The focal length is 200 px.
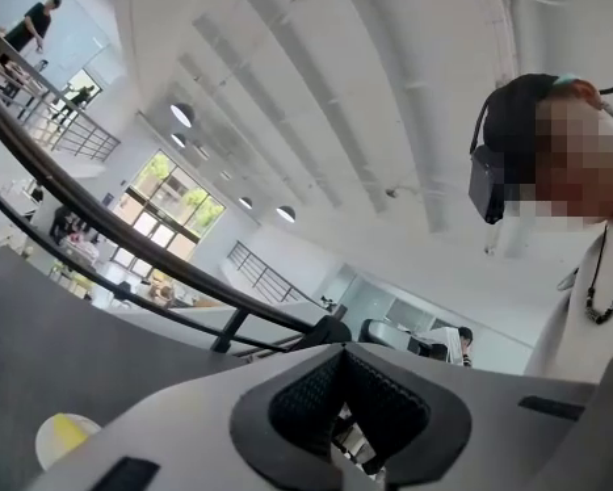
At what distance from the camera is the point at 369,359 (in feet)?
0.283

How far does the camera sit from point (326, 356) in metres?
0.093

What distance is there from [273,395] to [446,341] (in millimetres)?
293

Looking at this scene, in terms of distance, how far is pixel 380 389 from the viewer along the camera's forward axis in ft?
0.236

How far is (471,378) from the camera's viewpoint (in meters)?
0.051

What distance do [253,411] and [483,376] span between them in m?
0.086

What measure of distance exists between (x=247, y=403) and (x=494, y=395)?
0.086 meters

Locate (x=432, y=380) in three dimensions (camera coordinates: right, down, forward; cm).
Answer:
(4.7, 5.3, 5.8)

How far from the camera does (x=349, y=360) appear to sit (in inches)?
3.73

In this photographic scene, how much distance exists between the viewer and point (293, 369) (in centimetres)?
8.1

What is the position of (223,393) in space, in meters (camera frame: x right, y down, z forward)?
(-0.033, 0.055, 0.064)

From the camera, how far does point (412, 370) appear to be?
0.068 metres

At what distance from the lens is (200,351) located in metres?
0.729

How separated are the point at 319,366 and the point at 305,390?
14 millimetres

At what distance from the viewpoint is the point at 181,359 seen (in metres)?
0.619

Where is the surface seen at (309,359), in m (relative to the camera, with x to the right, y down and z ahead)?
(0.000, 0.055, 0.090)
